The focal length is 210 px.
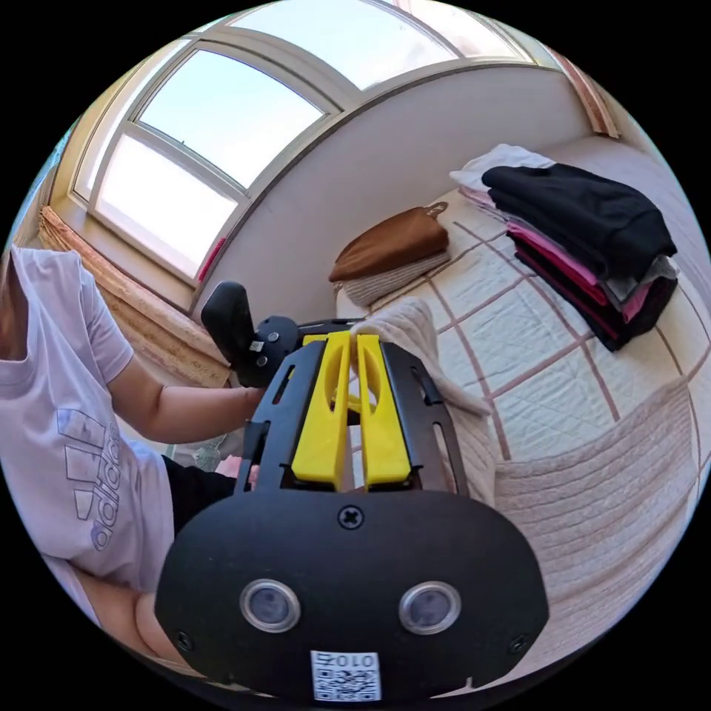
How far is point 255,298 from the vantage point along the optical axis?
1.152m

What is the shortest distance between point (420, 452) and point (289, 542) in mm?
49

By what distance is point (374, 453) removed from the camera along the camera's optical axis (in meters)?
0.065

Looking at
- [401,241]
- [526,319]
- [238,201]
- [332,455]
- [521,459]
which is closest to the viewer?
[332,455]

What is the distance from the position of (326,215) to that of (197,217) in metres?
0.921

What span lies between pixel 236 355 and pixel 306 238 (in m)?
0.948

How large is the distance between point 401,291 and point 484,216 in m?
0.371

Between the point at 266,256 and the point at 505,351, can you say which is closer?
the point at 505,351

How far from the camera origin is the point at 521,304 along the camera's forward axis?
296mm

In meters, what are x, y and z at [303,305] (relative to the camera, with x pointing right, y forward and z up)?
(-0.295, 1.180, 0.324)

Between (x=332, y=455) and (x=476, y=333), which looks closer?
(x=332, y=455)

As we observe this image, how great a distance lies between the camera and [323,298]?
114.4cm

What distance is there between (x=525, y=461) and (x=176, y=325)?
1582mm

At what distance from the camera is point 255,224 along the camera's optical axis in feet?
2.795

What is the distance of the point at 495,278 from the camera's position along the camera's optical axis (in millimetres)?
358

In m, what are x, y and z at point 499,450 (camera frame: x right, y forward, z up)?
(0.200, 0.224, -0.123)

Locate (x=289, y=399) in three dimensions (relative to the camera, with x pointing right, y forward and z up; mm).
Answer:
(-26, 82, -16)

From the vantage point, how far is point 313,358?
10.0cm

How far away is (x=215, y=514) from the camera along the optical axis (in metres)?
0.041

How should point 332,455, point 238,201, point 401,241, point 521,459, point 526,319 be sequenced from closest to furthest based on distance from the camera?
1. point 332,455
2. point 521,459
3. point 526,319
4. point 401,241
5. point 238,201

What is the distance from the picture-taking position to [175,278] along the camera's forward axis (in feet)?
3.530

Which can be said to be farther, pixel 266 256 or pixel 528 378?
pixel 266 256

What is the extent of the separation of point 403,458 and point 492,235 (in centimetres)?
61.1
